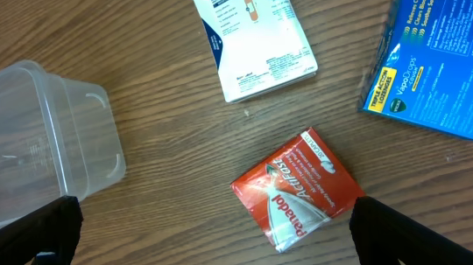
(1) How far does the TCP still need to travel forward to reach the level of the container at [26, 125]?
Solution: 24.2 cm
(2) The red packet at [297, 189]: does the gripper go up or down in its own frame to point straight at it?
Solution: down
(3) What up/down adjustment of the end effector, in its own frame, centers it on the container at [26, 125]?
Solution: 9.8 cm down
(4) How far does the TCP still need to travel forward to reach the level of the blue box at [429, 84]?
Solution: 12.5 cm
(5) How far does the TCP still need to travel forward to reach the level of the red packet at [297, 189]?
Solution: 11.3 cm
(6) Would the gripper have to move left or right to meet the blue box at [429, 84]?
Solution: right
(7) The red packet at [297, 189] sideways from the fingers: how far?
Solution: 7.0 cm right
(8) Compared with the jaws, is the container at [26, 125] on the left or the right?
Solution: left
